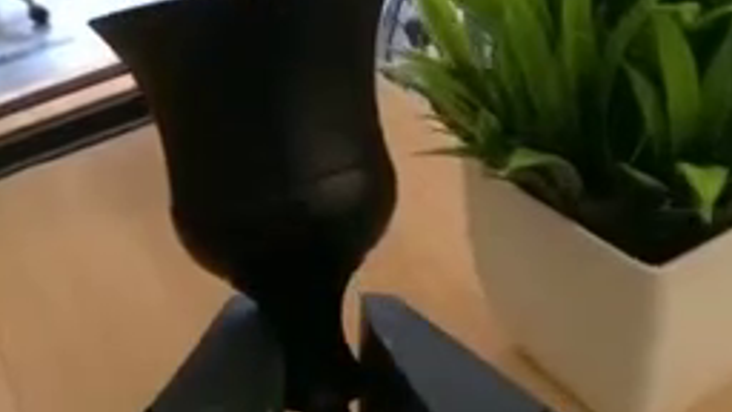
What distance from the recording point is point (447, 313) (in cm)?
29.9

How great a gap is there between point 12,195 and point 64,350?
0.108 metres

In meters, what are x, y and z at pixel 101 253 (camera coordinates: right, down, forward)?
(-0.100, 0.018, 0.341)

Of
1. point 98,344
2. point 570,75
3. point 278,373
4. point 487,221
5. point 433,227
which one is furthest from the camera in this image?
point 433,227

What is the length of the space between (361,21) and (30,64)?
306.7 centimetres

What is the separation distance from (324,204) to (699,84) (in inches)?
4.85

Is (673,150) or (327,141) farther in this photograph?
(673,150)

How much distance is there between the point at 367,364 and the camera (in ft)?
0.306

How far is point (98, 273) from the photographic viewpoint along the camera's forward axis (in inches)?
13.06

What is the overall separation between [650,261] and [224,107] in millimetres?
149

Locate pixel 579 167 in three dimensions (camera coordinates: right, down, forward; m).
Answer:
(0.046, -0.009, 0.210)

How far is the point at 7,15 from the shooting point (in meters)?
3.263

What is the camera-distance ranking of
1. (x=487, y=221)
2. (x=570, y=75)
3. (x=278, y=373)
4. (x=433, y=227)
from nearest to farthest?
(x=278, y=373) → (x=570, y=75) → (x=487, y=221) → (x=433, y=227)

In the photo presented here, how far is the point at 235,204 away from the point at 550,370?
0.192 m

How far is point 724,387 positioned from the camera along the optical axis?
0.860 feet

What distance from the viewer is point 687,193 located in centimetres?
20.2

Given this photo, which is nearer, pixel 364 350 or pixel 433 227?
pixel 364 350

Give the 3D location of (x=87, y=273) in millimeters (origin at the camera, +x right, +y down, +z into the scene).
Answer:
(-103, 25, 332)

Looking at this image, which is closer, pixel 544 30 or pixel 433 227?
pixel 544 30

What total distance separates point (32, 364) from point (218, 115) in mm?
234

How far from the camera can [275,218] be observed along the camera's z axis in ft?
0.305

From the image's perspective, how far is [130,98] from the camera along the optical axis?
726 mm

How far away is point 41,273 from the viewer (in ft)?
1.098
